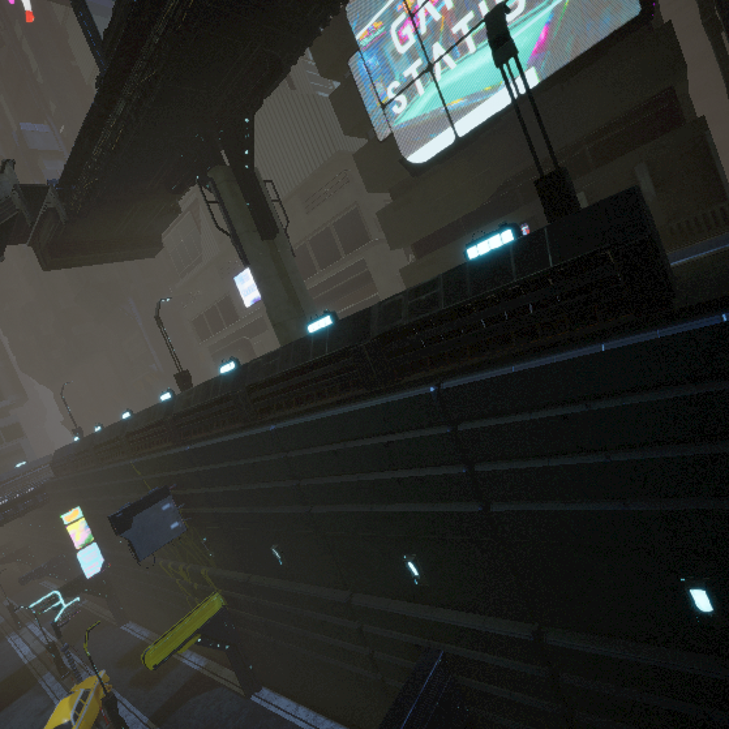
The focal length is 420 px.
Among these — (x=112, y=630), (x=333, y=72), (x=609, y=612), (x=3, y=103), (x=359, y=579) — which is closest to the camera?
(x=609, y=612)

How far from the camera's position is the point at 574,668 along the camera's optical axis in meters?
9.06

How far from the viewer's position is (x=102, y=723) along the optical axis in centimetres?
2134

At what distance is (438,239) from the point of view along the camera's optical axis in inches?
808

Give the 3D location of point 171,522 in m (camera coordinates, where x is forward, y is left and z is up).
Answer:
(17.75, 8.33, -6.78)

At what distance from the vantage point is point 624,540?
7.60 meters

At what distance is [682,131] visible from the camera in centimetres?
1340

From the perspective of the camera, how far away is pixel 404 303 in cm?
978

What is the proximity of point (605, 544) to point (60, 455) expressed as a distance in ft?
120

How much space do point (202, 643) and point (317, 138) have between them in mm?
28172

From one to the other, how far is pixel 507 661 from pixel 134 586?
26.4 m

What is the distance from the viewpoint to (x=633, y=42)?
14.4 metres

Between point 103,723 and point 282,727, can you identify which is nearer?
point 282,727

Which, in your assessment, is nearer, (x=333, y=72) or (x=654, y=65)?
(x=654, y=65)

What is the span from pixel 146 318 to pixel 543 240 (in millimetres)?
47685

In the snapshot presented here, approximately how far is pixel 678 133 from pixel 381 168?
11191mm

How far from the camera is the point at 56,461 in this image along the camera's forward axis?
3207cm

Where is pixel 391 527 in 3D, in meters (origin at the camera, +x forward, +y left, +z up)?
(11.00, -0.70, -4.25)

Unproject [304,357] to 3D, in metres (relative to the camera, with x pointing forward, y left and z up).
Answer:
(12.01, 1.75, 0.20)

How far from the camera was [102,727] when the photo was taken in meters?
21.1

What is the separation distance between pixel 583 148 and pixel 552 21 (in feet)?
14.2

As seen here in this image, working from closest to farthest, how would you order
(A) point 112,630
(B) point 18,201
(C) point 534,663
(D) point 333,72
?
(C) point 534,663
(B) point 18,201
(D) point 333,72
(A) point 112,630

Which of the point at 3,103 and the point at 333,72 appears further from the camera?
the point at 3,103
